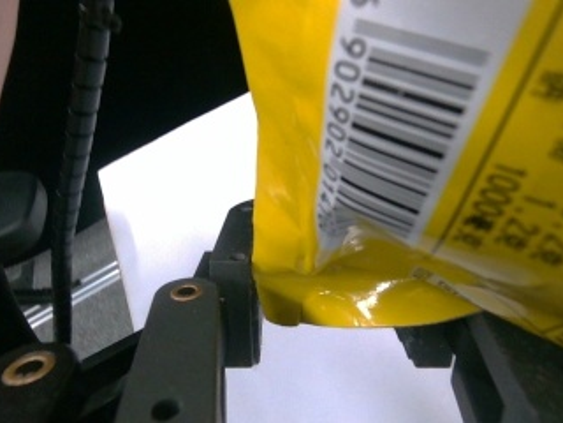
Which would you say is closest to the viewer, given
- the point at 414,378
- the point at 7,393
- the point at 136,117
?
the point at 7,393

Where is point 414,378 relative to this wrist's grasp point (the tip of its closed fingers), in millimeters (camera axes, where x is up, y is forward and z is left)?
(-73, 69, -52)

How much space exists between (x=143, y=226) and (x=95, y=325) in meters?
0.997

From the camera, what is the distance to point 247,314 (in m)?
0.078

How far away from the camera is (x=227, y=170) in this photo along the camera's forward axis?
1.087 feet

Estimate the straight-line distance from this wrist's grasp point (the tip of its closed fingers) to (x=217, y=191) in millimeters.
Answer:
216

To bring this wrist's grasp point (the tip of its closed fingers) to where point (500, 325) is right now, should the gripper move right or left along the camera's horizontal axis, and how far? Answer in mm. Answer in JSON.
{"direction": "right", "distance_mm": 24}

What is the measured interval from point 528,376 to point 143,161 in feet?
1.233

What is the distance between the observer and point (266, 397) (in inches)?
7.72

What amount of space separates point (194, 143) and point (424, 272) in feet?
1.092

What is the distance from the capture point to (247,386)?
0.203 metres

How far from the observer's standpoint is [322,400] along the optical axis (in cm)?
18.6

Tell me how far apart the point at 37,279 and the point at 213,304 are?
1515 millimetres

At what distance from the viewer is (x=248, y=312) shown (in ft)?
0.255

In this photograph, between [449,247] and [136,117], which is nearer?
[449,247]

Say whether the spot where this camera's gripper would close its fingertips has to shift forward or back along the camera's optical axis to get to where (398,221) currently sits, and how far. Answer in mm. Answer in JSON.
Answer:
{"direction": "back", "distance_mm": 47}

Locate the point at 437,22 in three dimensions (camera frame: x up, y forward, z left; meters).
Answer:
(0.020, 0.041, -0.017)

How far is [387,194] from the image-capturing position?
63mm

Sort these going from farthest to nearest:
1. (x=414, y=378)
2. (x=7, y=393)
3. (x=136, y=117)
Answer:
(x=136, y=117) → (x=414, y=378) → (x=7, y=393)

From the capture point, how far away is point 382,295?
0.065 metres

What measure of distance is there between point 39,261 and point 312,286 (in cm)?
158.4

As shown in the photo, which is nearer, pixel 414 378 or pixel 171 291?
pixel 171 291

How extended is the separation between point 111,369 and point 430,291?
5.7 cm

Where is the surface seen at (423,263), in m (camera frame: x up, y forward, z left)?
(-0.010, 0.070, -0.026)

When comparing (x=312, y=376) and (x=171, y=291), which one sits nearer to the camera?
(x=171, y=291)

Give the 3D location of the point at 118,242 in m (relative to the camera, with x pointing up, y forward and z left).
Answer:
(-0.025, 0.310, 0.131)

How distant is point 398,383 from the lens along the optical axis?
0.181 m
